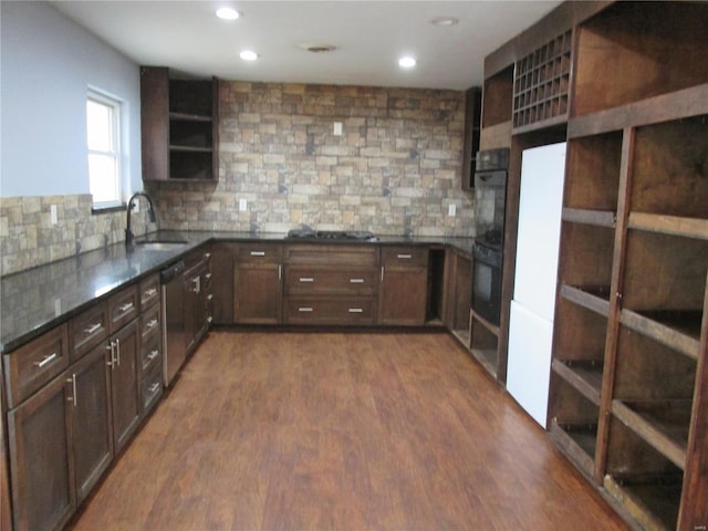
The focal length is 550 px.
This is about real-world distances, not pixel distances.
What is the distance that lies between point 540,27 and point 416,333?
293 centimetres

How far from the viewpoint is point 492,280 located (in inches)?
153

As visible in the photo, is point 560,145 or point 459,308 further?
point 459,308

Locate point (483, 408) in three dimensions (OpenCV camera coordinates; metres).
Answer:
(0.82, 0.91, 3.46)

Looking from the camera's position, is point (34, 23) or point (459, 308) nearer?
point (34, 23)

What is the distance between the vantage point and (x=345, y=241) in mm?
5027

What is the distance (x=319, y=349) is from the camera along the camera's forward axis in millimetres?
4664

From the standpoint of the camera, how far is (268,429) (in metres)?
3.09

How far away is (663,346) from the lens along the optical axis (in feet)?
8.19

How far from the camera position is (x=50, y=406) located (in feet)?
6.36

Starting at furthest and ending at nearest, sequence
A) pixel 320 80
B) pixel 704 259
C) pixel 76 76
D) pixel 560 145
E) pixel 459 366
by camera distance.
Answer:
pixel 320 80
pixel 459 366
pixel 76 76
pixel 560 145
pixel 704 259

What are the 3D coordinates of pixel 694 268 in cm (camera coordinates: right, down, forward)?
(151, 1, 244)

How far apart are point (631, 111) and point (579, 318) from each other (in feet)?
3.69

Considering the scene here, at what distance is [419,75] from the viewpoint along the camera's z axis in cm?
490

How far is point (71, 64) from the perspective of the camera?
3414 mm

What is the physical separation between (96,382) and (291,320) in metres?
2.81

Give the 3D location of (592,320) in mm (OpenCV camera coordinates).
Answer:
(1271, 292, 2924)

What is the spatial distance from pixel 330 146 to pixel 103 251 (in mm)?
2562

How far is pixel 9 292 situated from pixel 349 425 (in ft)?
6.07

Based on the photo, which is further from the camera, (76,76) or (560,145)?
(76,76)

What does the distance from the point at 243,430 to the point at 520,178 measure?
2296mm

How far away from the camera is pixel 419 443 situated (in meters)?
2.97

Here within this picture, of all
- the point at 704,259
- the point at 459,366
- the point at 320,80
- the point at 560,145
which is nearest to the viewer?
the point at 704,259
